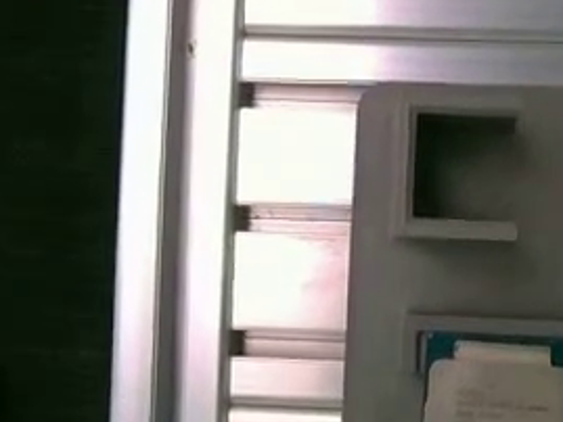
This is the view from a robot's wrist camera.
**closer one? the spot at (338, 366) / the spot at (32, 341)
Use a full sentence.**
Of the spot at (32, 341) and the spot at (338, 366), the one nearer the lens is the spot at (338, 366).

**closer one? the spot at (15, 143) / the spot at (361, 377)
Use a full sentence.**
Of the spot at (361, 377) and the spot at (15, 143), the one nearer the lens is the spot at (361, 377).

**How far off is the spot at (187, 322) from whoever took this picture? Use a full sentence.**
The camera is separated from the spot at (187, 322) by 27.6 cm.

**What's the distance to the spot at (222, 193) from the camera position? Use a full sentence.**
Judging by eye, the spot at (222, 193) is 27.4 cm from the camera.

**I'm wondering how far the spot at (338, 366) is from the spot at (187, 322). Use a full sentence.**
The distance from the spot at (187, 322) to the spot at (338, 366) is 5.1 cm.

